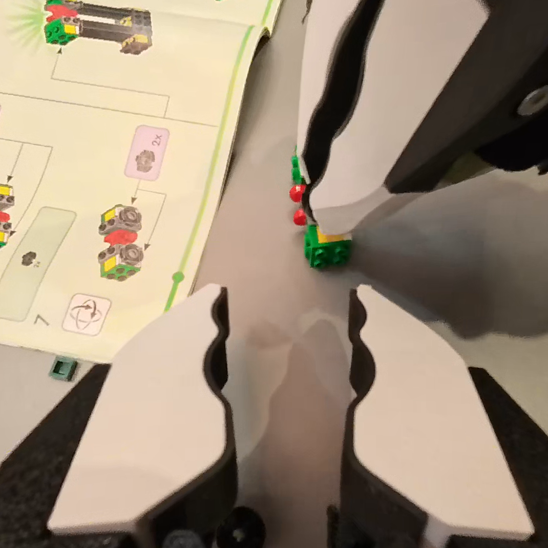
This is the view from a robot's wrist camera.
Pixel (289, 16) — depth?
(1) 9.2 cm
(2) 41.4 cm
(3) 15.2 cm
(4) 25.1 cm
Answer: 4
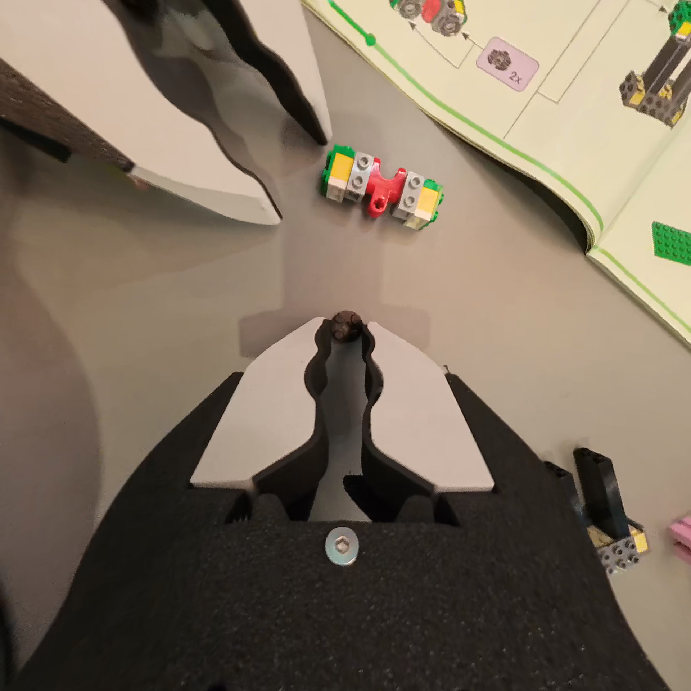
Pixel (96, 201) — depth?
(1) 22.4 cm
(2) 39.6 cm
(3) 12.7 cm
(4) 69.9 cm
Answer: 3
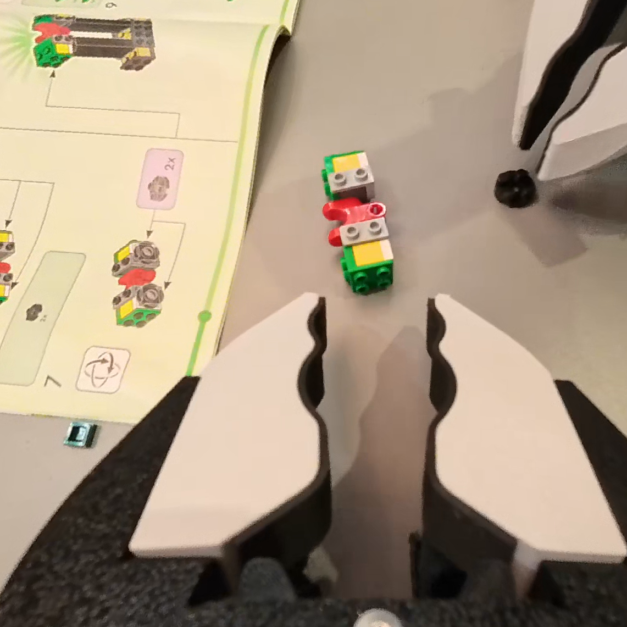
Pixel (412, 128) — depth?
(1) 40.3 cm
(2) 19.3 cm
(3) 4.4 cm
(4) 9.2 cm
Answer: 2
